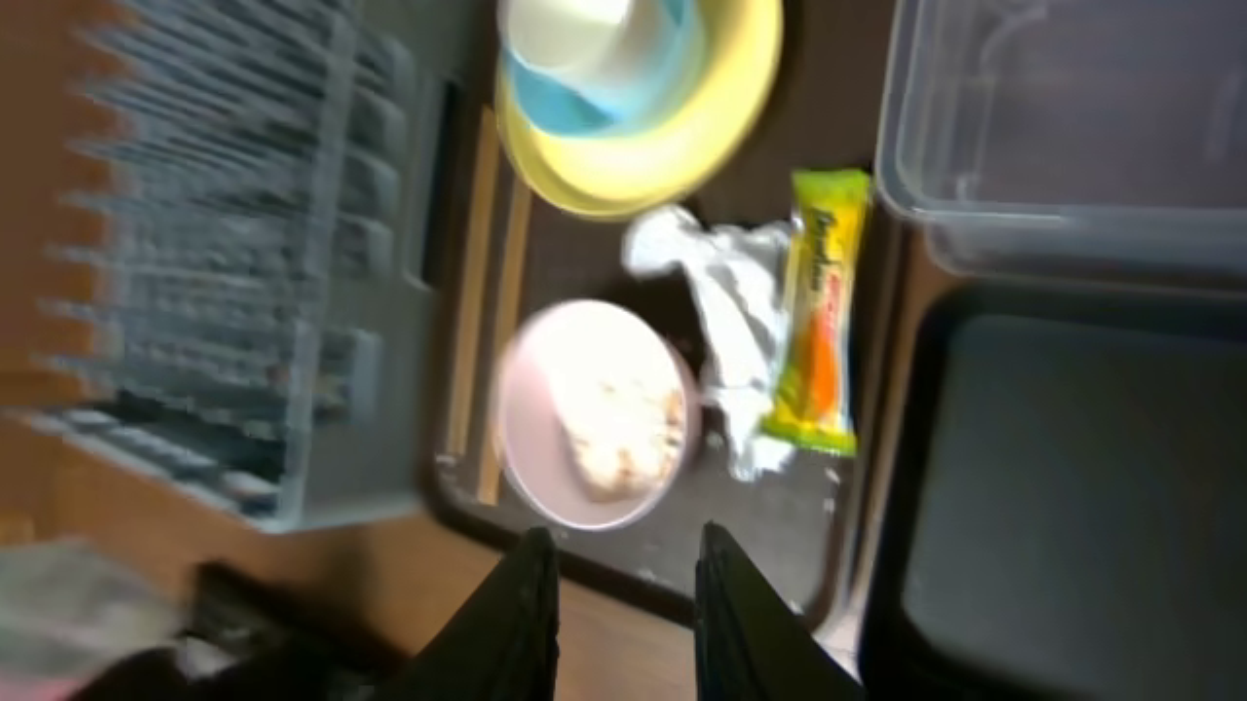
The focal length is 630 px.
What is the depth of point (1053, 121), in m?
0.264
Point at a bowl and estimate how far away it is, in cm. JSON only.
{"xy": [583, 421], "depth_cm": 37.9}
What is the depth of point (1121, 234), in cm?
19.7
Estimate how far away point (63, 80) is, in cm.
73.4
